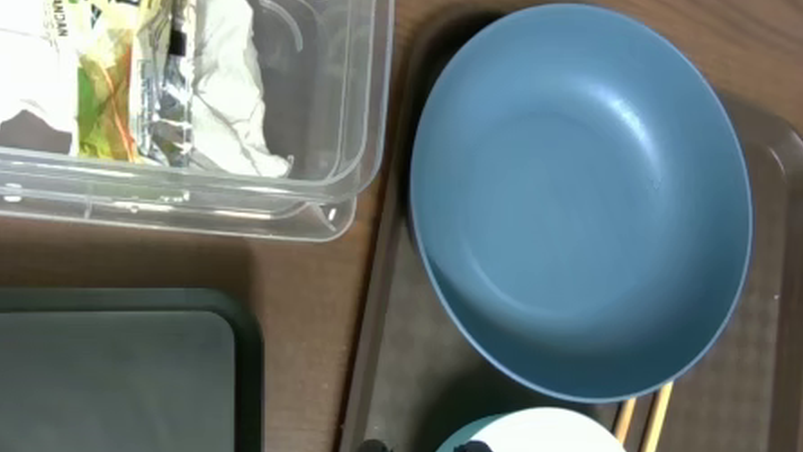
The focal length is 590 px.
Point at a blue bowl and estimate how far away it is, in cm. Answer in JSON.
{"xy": [580, 182], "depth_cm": 34.4}
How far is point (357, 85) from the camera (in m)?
0.21
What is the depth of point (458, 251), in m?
0.32
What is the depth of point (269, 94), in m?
0.29
